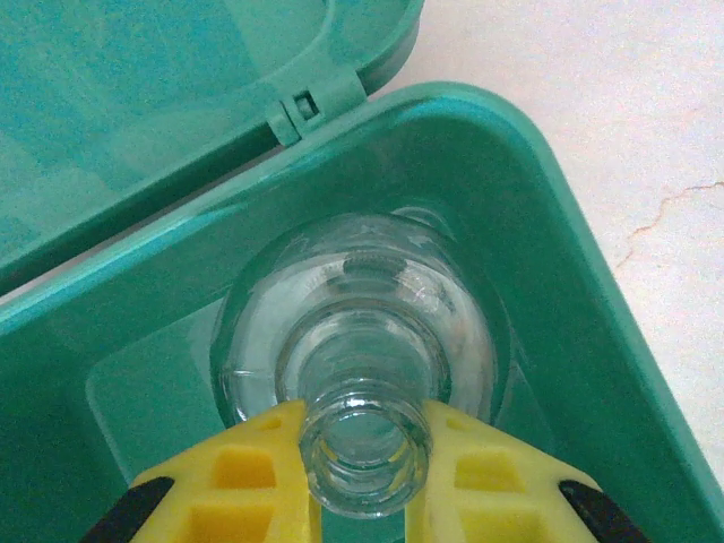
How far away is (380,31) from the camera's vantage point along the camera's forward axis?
3.81 inches

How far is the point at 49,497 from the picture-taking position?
187 mm

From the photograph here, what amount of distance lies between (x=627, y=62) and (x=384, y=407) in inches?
8.15

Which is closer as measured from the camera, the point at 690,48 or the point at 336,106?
the point at 336,106

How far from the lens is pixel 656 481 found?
104 mm

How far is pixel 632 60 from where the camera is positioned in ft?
0.648

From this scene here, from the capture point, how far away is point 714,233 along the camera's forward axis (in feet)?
0.645

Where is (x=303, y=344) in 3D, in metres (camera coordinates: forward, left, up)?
(0.095, 0.012, -0.016)

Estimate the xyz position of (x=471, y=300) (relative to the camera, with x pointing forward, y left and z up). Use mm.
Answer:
(104, -26, -7)

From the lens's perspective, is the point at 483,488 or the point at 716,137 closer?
the point at 483,488

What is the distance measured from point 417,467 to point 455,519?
13 mm

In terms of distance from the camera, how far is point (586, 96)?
200mm

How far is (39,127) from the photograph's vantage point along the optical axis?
22.3 cm

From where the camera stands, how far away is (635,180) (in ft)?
0.653

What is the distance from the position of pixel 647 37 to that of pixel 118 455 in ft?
1.053

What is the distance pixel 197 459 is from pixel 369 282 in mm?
49
